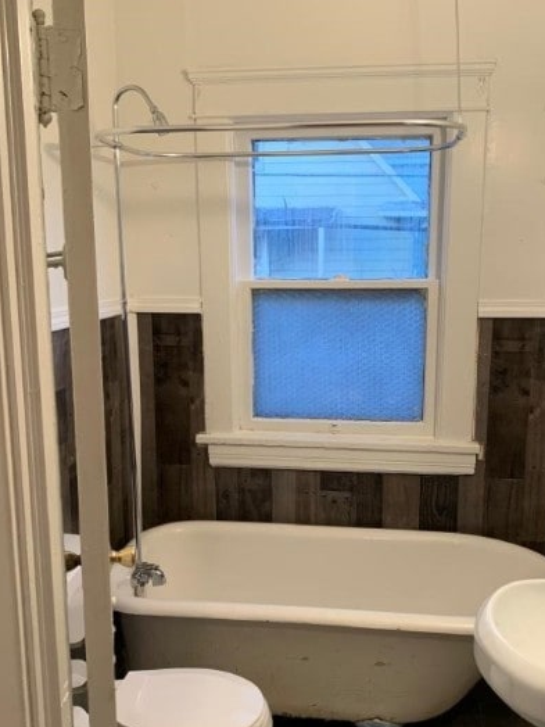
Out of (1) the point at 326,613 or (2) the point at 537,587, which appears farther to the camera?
(1) the point at 326,613

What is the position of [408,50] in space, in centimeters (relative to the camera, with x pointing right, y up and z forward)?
(46, 105, 273)

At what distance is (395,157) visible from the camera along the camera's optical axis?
2846 millimetres

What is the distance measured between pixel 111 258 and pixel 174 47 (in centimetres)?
77

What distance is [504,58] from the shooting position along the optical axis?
2.69 m

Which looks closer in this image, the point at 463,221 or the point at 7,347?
the point at 7,347

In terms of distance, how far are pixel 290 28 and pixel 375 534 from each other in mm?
1796

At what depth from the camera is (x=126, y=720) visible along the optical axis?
1757 mm

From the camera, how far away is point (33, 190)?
0.94 m

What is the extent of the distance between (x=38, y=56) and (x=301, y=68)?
1955 mm

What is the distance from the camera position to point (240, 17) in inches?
110

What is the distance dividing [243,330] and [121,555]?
1786 mm

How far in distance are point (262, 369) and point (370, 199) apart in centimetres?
74

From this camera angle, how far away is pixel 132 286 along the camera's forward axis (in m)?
2.99

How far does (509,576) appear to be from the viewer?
2.68 m

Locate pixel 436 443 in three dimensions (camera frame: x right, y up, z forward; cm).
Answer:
(60, -29, 285)

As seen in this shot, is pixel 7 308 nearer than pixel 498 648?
Yes

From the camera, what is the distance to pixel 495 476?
2.86m

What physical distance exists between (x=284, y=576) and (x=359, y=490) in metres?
0.43

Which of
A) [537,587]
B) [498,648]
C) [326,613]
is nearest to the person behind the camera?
[498,648]

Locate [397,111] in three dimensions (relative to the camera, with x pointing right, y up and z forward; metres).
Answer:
(0.43, 0.86, 2.76)

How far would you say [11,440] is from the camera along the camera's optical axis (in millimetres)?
930

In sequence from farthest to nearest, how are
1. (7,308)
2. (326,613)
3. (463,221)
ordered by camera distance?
(463,221)
(326,613)
(7,308)
